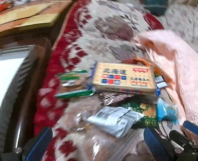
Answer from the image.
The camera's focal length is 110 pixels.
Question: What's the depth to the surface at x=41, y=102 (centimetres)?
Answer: 18.6

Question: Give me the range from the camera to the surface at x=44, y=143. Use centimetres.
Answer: 7.9

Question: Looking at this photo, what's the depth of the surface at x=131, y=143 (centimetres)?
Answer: 15.9

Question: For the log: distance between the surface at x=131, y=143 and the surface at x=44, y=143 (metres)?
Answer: 0.143

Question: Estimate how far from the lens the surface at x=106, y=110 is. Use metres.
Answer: 0.148

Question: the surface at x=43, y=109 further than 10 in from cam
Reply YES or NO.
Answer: NO

